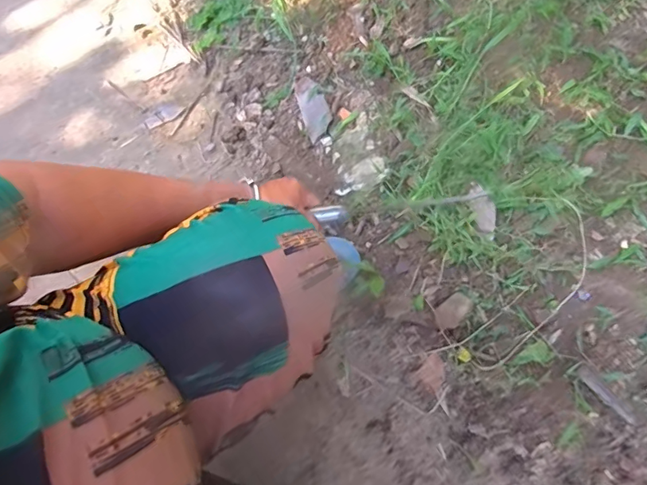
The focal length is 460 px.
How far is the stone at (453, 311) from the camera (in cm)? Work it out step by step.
Endpoints: (437, 326), (470, 298)
Real size ≈ 5.9 cm
Apparent size = √((470 − 437)² + (326 − 298)²) = 43 px
Distance from the camera = focal length × real size ÷ apparent size = 460 × 5.9 ÷ 43 = 63.1 cm
